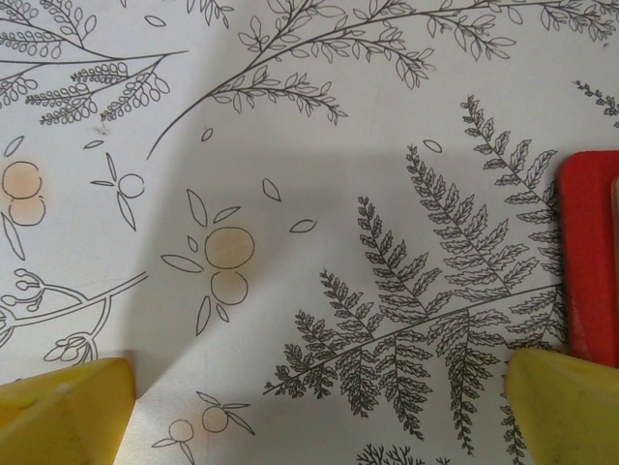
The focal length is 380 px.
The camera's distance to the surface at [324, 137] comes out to 10 cm.
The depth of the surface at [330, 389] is 9 cm.
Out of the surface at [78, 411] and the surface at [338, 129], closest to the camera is the surface at [78, 411].
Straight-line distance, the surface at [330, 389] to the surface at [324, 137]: 6 cm.
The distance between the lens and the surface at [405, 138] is 10 cm.
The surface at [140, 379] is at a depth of 10 cm.
